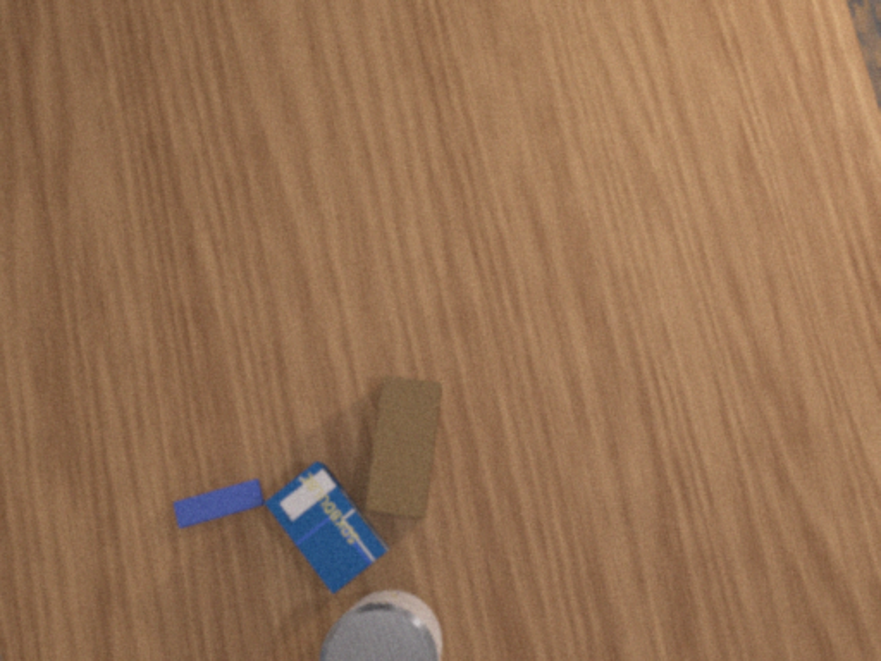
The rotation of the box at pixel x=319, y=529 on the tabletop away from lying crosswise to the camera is 52 degrees.
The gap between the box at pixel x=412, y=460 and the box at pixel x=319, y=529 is 4 mm.
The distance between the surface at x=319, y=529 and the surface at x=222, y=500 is 86 mm.
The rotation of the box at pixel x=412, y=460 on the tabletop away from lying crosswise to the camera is 83 degrees.
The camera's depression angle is 80 degrees.
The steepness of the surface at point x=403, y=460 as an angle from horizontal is 0 degrees.
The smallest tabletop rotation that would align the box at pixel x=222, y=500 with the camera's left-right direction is 16 degrees.
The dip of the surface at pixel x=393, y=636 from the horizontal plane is 0 degrees.
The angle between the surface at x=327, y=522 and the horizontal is 0 degrees.
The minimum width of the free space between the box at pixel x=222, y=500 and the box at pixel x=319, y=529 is 7 mm.
